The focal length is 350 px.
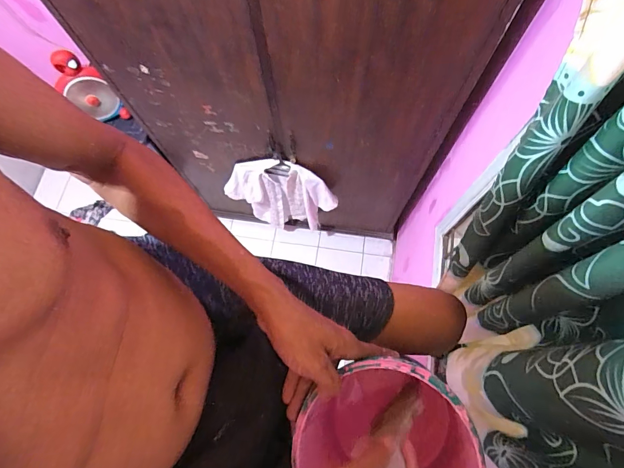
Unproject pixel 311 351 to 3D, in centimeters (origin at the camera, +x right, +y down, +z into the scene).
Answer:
(0.0, 9.9, 30.3)

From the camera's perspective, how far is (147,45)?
3.460 ft

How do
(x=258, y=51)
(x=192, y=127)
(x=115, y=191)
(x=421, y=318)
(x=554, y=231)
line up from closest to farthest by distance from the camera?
(x=554, y=231)
(x=115, y=191)
(x=421, y=318)
(x=258, y=51)
(x=192, y=127)

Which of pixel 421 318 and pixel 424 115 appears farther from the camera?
pixel 424 115

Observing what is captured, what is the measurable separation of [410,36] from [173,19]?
2.110ft

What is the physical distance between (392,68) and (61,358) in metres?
1.047

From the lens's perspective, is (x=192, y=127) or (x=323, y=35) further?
(x=192, y=127)

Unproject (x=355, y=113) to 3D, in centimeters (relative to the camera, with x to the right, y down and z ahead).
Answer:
(15.6, -42.9, 124.0)

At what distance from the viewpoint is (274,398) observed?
383 mm

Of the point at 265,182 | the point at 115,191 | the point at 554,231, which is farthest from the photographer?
the point at 265,182

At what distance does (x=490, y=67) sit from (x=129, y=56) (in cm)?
107.0

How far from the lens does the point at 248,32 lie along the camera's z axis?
99.8 centimetres

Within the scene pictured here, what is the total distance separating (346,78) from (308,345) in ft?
3.271

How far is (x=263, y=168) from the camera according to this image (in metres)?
1.602

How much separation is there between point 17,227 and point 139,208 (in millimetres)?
143

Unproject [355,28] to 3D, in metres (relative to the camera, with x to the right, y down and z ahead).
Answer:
(0.117, -0.546, 0.915)

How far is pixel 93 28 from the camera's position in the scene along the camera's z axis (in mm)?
1027

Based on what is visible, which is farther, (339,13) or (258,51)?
(258,51)

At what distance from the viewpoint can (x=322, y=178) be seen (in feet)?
5.371

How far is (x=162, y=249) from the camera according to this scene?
43.0 cm

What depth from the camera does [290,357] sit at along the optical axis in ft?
1.012

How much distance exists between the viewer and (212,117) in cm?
136.6

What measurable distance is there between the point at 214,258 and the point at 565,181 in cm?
34.8
